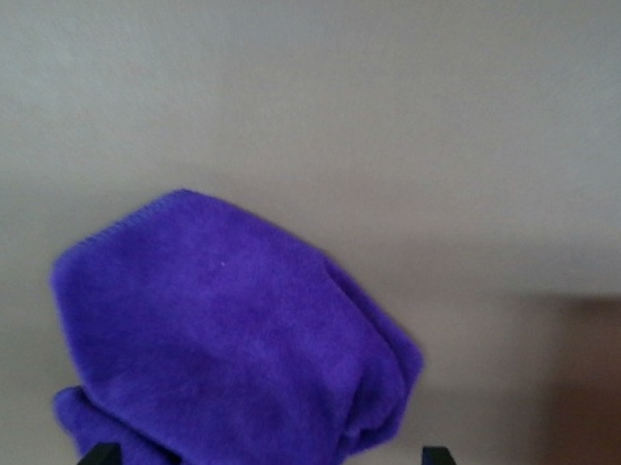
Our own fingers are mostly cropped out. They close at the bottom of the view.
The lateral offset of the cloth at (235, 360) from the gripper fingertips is 0.023 m left.
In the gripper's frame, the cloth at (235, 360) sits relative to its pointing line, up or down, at 0.009 m up.
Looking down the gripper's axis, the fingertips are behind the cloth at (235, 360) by 0.076 m.
